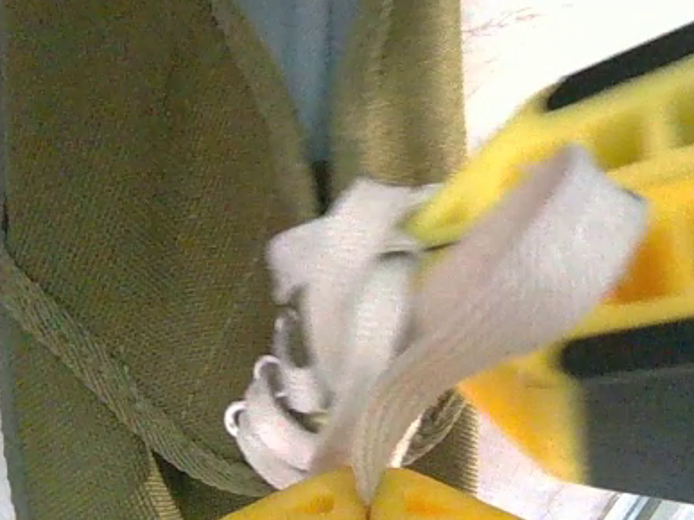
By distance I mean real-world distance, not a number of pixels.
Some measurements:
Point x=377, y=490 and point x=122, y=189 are 8.3cm apart.
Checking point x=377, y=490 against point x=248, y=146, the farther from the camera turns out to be point x=248, y=146.
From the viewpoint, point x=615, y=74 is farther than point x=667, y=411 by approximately 2.0cm.
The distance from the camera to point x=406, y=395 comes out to 8.3cm.
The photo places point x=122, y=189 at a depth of 13.8cm.
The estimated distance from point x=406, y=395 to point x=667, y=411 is 2.9cm.
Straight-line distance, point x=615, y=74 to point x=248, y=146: 7.4cm.
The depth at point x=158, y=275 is 13.7cm.
